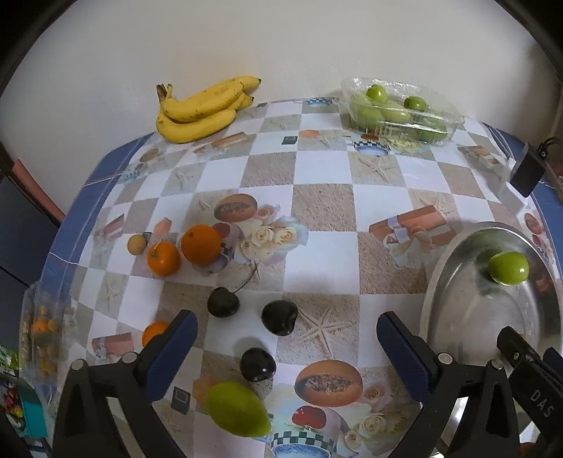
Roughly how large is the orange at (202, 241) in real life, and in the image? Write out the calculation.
Actual span ≈ 3.9 cm
Edges: (188, 260), (214, 228)
Span in pixels = √((214 - 188)² + (260 - 228)²) = 41 px
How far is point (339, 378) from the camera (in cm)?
14.3
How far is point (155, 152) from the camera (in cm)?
35.8
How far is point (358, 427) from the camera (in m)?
0.12
